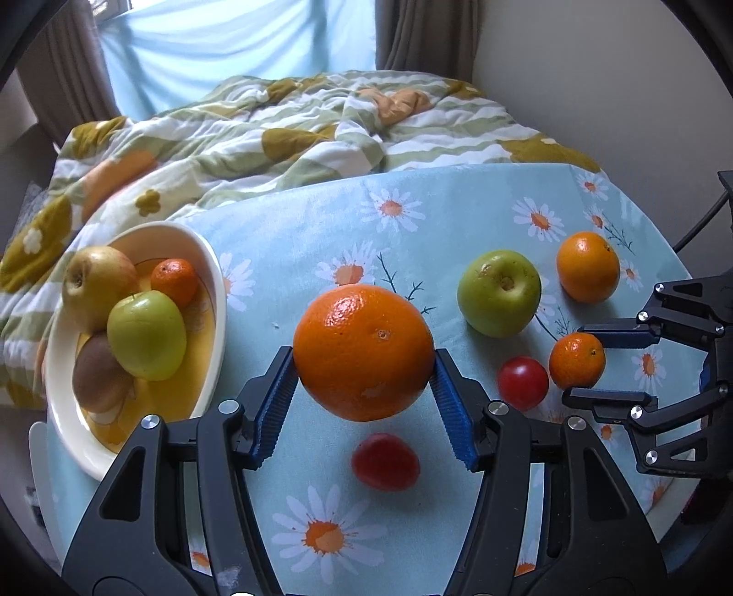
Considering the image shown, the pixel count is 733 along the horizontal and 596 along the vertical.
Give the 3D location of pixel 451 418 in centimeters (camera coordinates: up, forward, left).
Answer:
(-4.6, 8.4, -2.9)

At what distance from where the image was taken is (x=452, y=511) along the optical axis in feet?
0.37

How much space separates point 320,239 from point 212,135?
0.66 metres

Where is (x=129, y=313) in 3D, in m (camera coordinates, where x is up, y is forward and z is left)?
(-0.018, 0.116, 0.131)

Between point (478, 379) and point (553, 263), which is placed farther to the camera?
point (553, 263)

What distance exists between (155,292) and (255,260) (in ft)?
0.28

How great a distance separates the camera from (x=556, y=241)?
21.7 centimetres

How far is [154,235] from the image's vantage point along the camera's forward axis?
182mm

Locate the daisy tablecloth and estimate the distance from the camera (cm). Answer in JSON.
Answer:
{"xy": [321, 239], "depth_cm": 21.5}

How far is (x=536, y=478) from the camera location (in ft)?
0.38

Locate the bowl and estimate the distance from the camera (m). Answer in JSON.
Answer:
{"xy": [216, 275], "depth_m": 0.153}

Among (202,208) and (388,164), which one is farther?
(388,164)

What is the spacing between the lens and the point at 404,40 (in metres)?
0.90

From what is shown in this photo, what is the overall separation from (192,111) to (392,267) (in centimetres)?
83.2

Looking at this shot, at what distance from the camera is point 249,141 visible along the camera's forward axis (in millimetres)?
544

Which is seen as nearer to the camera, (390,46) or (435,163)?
(435,163)

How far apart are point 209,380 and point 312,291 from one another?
9.2 cm

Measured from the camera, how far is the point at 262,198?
242 mm

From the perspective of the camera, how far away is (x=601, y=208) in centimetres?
25.0
